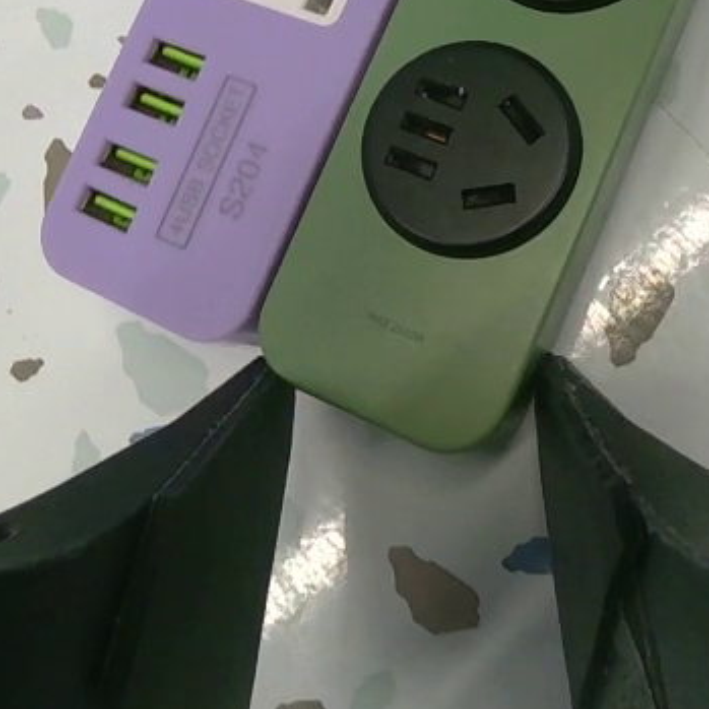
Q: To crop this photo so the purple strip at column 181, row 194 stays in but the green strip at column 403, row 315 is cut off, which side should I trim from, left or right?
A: right
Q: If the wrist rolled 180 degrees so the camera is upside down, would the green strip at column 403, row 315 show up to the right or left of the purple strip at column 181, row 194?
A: left
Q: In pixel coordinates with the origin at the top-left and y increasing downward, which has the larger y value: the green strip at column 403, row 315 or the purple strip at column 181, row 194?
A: the green strip
